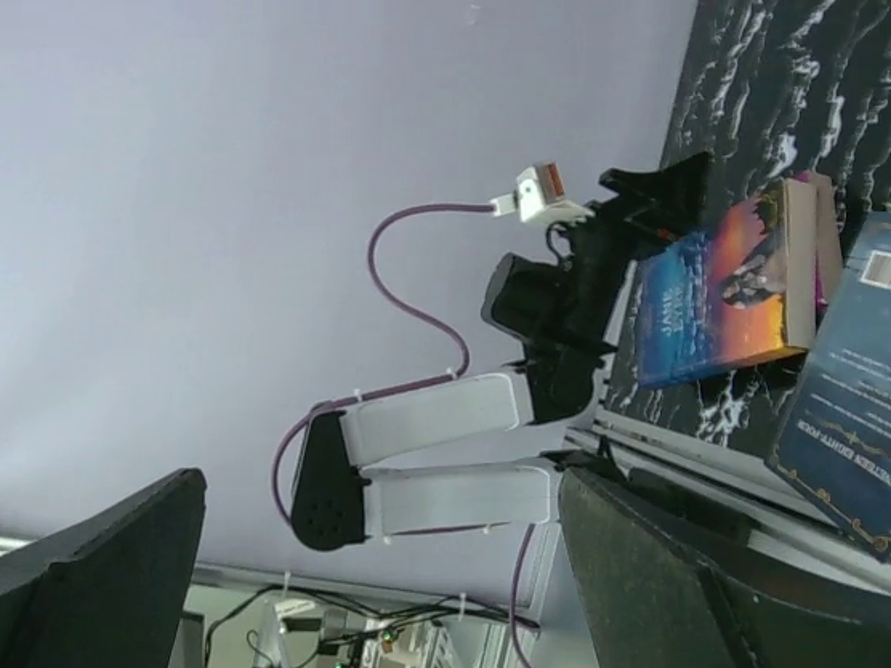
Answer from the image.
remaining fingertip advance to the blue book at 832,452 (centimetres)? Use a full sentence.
The approach depth from the fingertips to the blue book at 832,452 is about 17.6 centimetres.
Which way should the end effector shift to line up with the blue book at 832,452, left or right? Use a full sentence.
Relative to the end effector, the blue book at 832,452 falls on the right.
